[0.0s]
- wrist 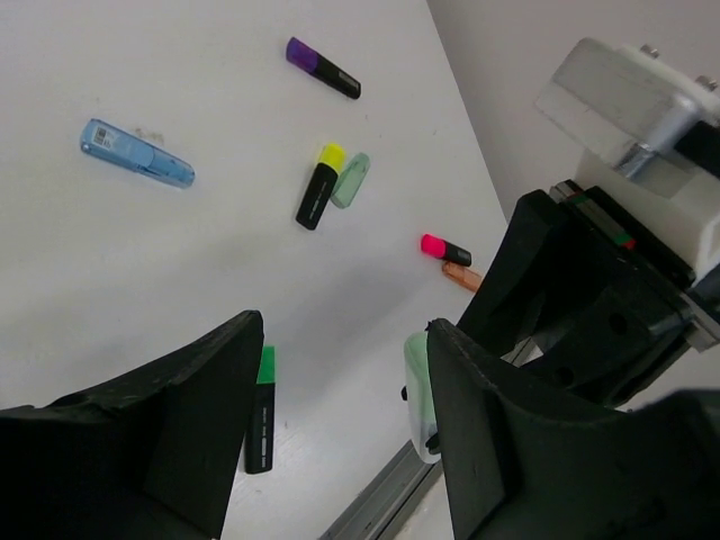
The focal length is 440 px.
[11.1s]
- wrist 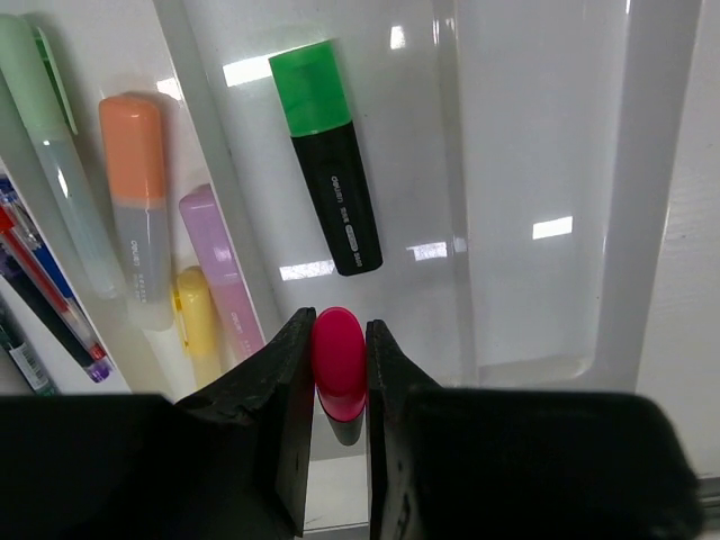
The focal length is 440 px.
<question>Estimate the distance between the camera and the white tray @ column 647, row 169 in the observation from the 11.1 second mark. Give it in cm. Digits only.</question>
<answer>21.4</answer>
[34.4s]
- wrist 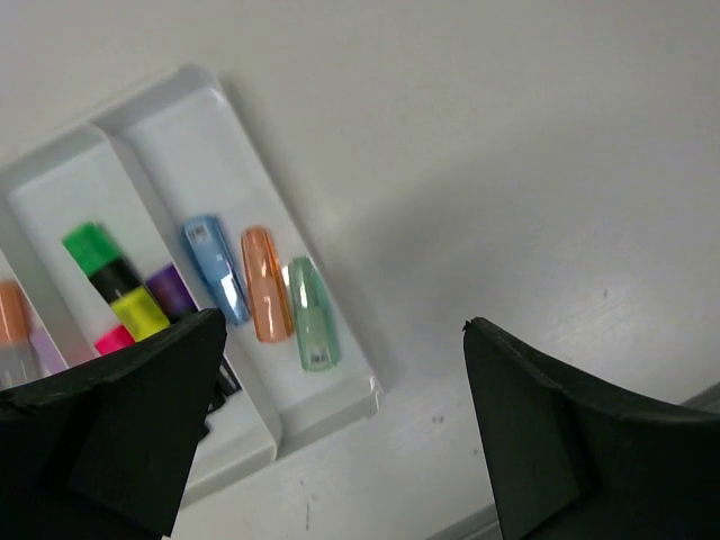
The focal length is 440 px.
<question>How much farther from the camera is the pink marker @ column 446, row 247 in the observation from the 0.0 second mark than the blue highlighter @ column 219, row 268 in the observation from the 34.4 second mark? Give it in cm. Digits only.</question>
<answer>28.3</answer>
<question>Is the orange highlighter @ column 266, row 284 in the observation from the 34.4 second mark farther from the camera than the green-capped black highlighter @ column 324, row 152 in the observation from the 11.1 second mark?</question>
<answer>yes</answer>
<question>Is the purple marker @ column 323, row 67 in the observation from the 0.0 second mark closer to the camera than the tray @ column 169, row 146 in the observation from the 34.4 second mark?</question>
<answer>no</answer>
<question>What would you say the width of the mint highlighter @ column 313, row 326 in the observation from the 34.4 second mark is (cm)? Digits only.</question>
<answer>2.8</answer>
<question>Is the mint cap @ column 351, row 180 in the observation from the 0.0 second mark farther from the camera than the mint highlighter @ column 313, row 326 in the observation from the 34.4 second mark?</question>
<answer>yes</answer>
